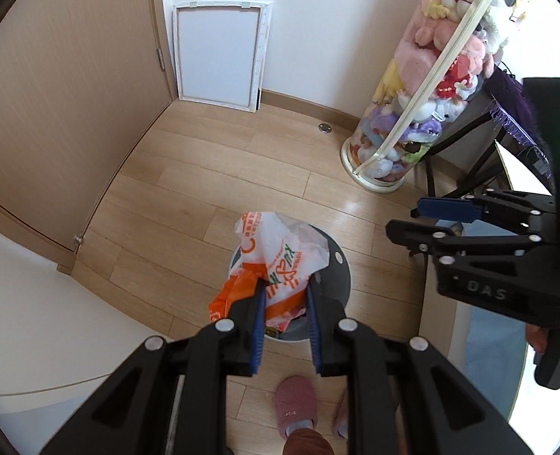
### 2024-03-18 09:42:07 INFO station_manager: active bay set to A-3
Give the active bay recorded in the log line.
A-3

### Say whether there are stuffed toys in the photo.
Yes, there are.

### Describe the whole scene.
The view looks down at a room with a light wood-look floor, where black gripper jaws are over a crumpled plastic bag and a round grey object. A tall clear container full of stuffed toys stands near the wall, and a white-framed panel leans by the door. Another black gripper reaches in from the right, and a person's slippered foot shows at the bottom.

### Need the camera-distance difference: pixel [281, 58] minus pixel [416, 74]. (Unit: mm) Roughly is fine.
298 millimetres.

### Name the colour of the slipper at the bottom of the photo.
Dusty pink

